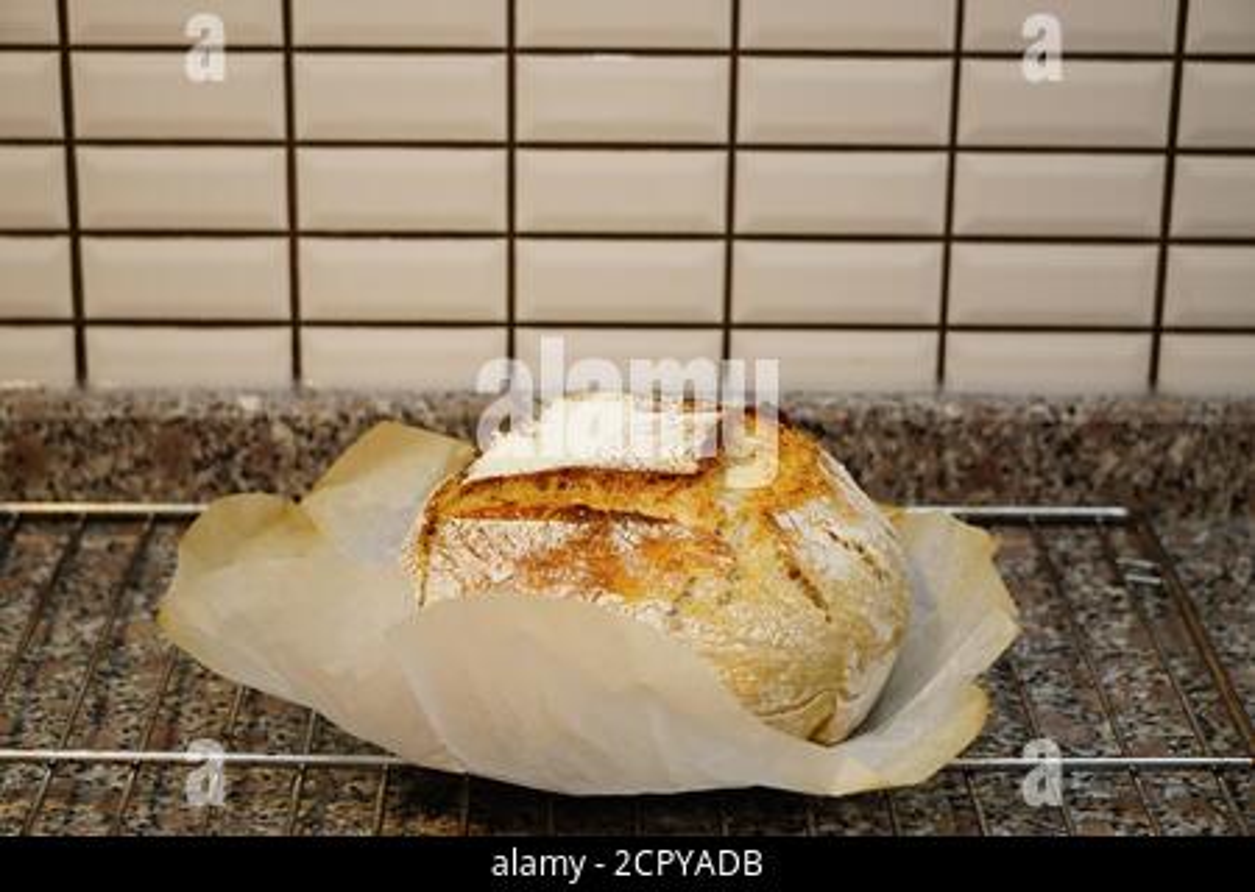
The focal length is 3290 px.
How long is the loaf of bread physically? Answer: about 0.23 m
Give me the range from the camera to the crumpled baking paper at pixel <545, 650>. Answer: about 1.53 m
